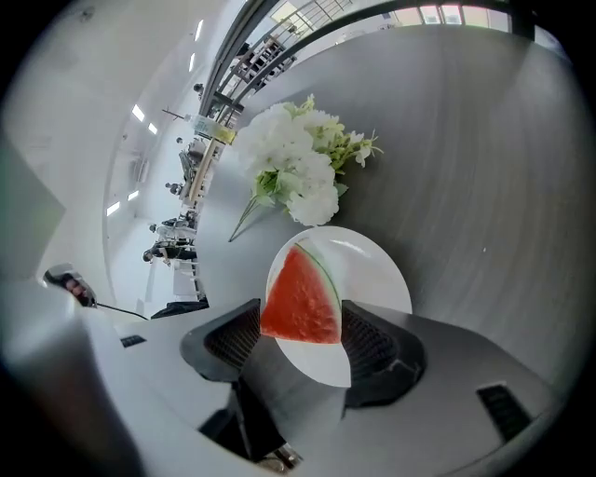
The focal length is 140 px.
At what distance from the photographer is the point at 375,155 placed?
0.109 metres

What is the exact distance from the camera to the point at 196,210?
514.1 centimetres

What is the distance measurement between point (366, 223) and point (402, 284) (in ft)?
0.178

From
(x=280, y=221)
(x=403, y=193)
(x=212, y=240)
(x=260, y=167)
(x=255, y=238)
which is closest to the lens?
(x=403, y=193)

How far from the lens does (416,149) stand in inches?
3.32

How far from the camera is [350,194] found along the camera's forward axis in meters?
0.123

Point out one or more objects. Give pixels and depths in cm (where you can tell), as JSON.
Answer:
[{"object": "plate", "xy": [372, 271], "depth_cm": 9.7}, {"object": "watermelon slice", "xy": [300, 303]}]

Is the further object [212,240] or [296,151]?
[212,240]

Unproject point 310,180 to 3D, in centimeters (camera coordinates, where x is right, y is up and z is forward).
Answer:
(0.9, 4.3, 10.9)

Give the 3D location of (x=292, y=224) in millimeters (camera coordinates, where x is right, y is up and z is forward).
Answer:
(-7, 12, 170)

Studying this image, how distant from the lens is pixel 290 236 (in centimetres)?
16.9

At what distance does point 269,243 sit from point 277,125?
14.2 cm

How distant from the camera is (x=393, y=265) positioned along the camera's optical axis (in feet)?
0.279

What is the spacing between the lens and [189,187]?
1887 millimetres

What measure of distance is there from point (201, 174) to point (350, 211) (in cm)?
179.9

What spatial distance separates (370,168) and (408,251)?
0.077 meters

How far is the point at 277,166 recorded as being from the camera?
11.3cm

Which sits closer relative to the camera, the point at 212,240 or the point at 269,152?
the point at 269,152
